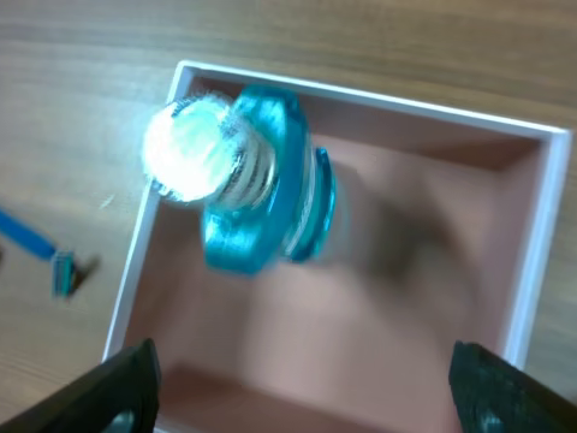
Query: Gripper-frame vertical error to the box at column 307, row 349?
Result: down 12.7cm
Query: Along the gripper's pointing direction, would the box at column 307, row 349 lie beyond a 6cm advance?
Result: yes
